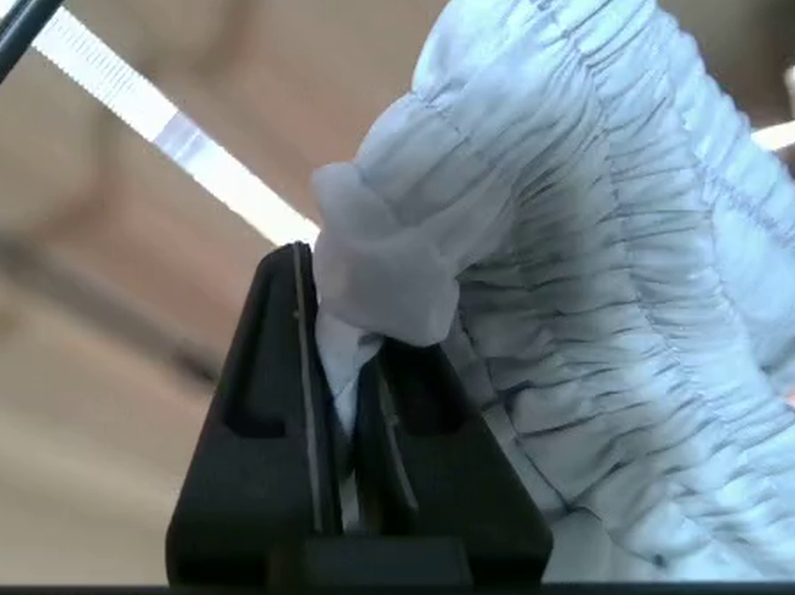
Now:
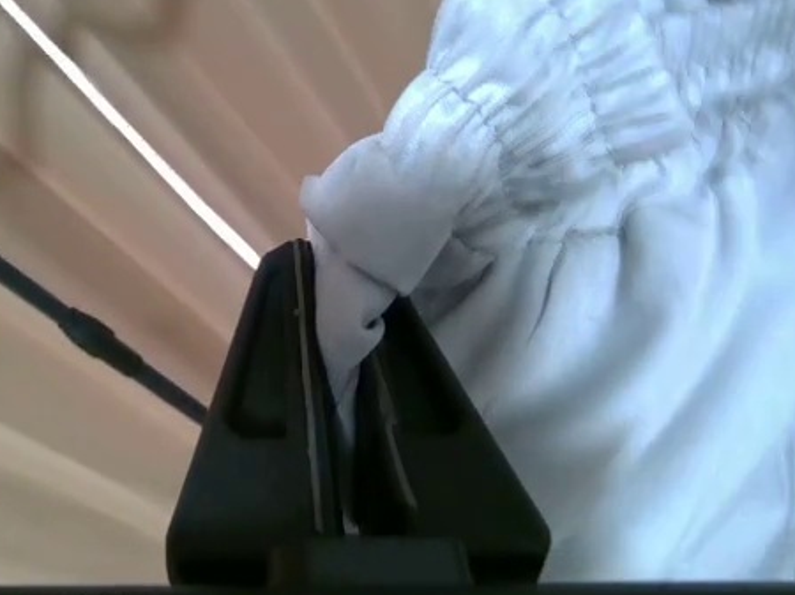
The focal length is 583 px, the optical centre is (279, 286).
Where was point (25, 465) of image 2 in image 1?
[139, 491]
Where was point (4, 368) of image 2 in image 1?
[110, 402]
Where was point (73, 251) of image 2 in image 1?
[162, 282]
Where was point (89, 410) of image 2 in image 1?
[192, 433]
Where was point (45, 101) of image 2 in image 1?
[122, 142]
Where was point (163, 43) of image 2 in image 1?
[228, 66]
